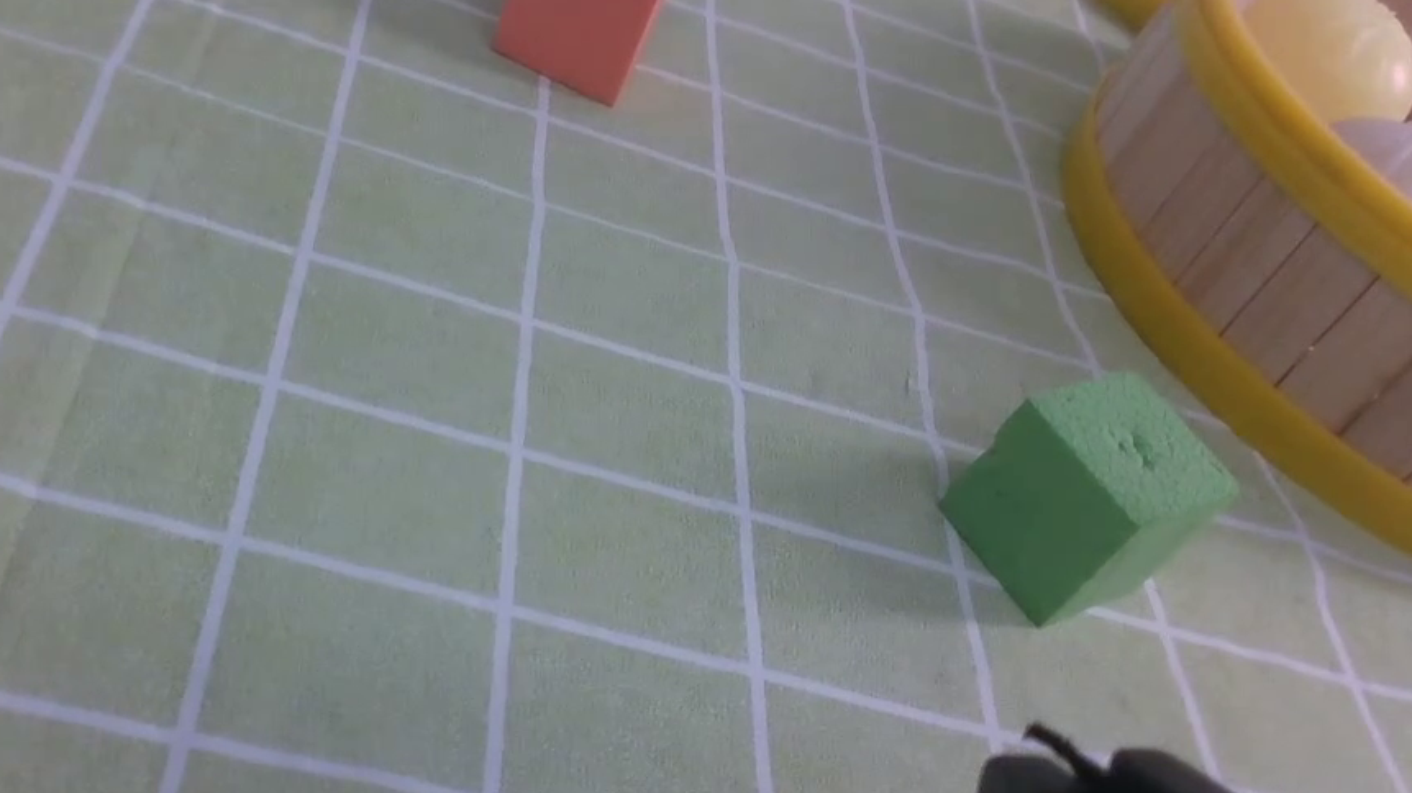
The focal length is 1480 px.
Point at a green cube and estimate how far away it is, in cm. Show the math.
Position in the image: (1096, 485)
Edge pixels: (992, 576), (1173, 412)
Size in the image = sqrt((1173 - 992)^2 + (576 - 412)^2) = 244 px
Real size ≈ 4.8 cm
Depth = focal length * real size / size in the image = 1480 * 4.8 / 244 = 29.1 cm
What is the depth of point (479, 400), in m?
0.288
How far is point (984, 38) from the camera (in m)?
0.476
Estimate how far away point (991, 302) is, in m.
0.372
